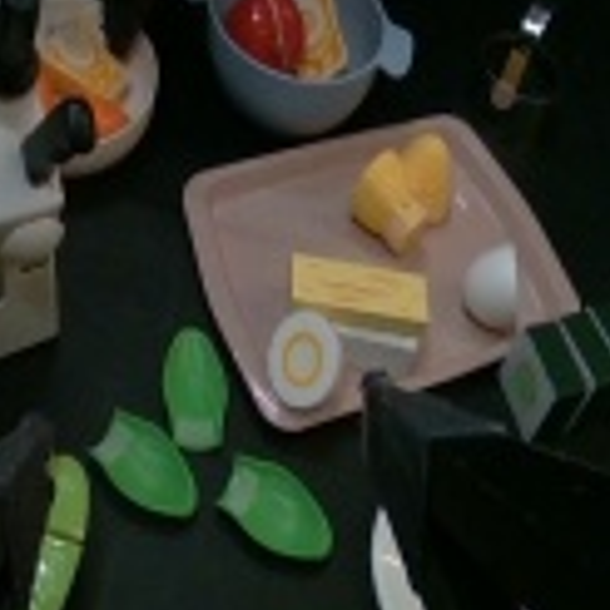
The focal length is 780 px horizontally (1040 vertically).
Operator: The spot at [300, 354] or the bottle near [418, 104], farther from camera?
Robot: This image doesn't seem to have a bottle in it.
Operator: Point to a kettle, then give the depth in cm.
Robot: There isn't a kettle in this view.
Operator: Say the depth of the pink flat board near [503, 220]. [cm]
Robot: roughly 54.0 centimetres
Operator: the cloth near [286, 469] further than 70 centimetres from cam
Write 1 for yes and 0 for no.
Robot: I can't spot any cloth.
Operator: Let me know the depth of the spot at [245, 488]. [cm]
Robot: roughly 38.3 centimetres
